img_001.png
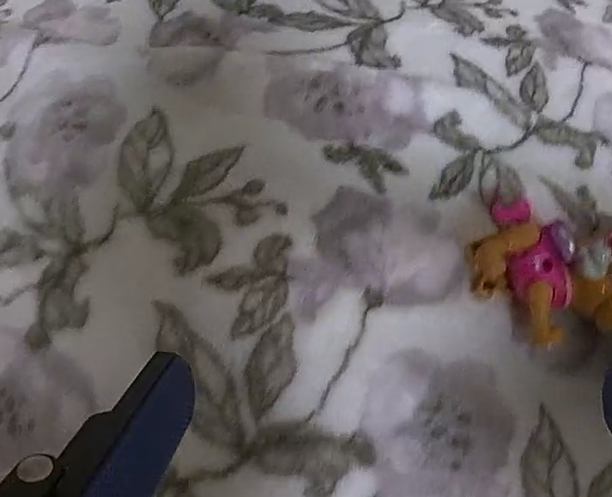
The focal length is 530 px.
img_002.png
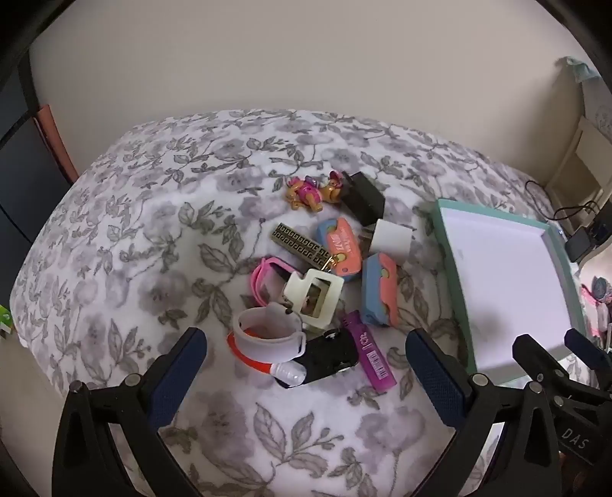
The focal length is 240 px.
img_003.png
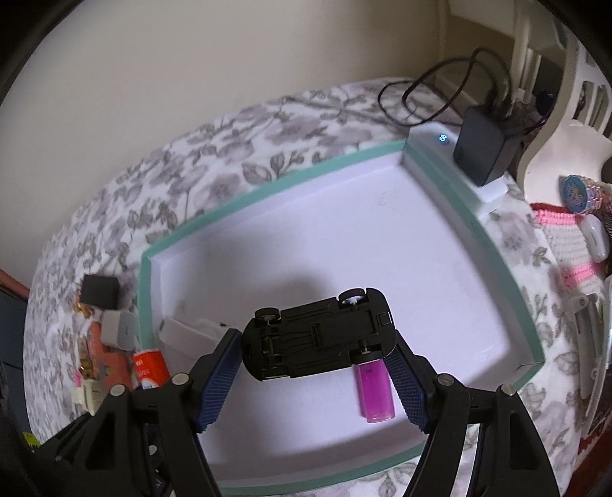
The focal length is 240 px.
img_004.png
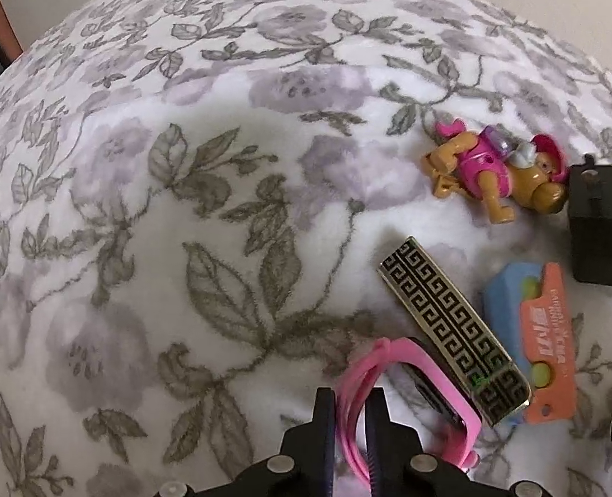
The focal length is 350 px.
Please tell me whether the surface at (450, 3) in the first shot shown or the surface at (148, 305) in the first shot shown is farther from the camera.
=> the surface at (450, 3) in the first shot shown
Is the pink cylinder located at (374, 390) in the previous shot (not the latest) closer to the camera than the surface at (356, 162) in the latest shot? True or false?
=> true
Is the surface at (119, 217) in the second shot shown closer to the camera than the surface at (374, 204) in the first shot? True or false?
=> false
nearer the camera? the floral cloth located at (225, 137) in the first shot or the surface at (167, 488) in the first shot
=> the surface at (167, 488) in the first shot
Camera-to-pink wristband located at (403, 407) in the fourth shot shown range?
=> 12.1 cm
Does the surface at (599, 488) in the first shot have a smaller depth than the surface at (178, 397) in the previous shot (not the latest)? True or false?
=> false
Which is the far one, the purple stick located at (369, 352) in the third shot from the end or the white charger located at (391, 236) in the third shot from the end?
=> the white charger
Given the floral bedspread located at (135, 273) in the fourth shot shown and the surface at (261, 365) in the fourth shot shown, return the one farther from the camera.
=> the floral bedspread located at (135, 273) in the fourth shot shown
